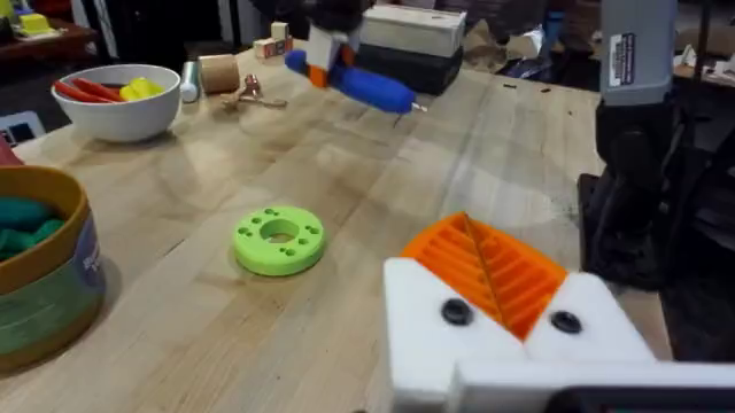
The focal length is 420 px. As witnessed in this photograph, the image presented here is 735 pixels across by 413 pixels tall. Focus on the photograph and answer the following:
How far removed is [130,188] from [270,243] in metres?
0.214

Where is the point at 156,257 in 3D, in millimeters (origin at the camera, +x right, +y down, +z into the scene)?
(-197, 45, 398)

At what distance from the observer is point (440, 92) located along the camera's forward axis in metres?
0.785

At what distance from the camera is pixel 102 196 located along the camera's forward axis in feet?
1.542

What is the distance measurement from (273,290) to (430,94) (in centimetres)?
54.7

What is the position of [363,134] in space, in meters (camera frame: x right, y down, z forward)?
(-0.001, -0.116, 0.636)

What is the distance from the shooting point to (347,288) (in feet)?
1.252

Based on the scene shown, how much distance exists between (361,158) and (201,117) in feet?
0.884

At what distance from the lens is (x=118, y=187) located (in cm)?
48.6

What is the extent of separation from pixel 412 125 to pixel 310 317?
41.3 centimetres

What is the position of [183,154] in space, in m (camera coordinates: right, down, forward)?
(-0.240, -0.075, 0.556)

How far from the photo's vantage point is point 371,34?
2.689 ft

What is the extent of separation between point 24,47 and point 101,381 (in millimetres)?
1342

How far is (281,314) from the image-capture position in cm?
35.3

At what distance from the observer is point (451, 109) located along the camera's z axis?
739 mm

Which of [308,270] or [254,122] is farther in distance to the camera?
[254,122]

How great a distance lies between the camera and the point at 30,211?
1.088 ft

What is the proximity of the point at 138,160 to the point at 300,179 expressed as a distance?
0.698ft

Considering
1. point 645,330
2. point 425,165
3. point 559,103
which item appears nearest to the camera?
point 645,330

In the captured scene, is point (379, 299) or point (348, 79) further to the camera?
point (348, 79)

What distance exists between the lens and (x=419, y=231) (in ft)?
1.495

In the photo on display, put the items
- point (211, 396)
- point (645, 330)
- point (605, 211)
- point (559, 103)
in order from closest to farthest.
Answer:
1. point (211, 396)
2. point (645, 330)
3. point (605, 211)
4. point (559, 103)

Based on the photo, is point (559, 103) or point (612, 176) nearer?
point (612, 176)
